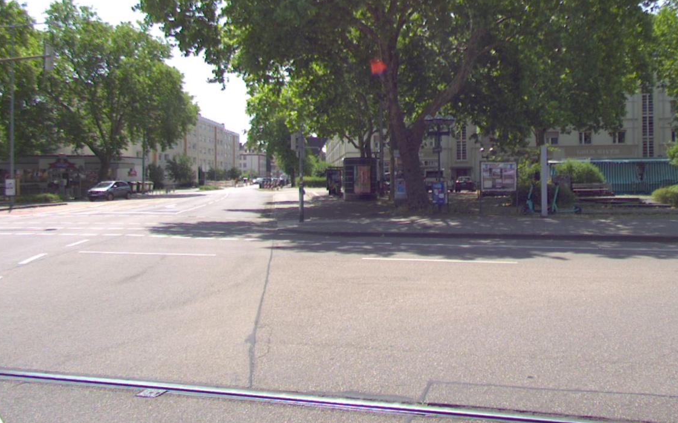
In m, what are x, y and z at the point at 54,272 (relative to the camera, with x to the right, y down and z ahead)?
(-4.44, 0.91, 10.12)

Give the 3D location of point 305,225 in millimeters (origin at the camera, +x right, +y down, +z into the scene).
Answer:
(-1064, 423, 20374)

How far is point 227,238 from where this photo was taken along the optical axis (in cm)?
1590

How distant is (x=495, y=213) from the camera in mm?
22362

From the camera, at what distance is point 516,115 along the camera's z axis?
29.6m

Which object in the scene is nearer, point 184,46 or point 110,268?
point 110,268

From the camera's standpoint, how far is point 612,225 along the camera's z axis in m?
16.7

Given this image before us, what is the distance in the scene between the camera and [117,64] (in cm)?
6053

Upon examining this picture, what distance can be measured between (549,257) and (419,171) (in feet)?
48.0

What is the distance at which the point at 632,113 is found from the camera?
66.4 meters

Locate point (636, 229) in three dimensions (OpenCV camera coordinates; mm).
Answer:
(8022, 499, 15624)

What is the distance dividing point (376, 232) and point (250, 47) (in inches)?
499

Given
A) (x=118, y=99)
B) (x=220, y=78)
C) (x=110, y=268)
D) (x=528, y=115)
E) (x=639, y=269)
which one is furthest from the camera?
(x=118, y=99)

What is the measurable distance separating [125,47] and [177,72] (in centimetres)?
618

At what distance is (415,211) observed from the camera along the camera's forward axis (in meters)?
25.0

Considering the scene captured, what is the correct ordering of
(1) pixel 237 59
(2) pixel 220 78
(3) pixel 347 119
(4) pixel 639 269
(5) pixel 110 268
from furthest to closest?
(3) pixel 347 119, (2) pixel 220 78, (1) pixel 237 59, (5) pixel 110 268, (4) pixel 639 269

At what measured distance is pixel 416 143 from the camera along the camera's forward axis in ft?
85.0

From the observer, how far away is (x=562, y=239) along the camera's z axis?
1497cm

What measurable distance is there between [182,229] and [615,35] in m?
18.8

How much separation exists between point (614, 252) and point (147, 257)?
9255mm

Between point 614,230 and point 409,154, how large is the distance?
37.2ft

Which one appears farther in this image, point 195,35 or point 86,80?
point 86,80

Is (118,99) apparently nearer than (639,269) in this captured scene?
No
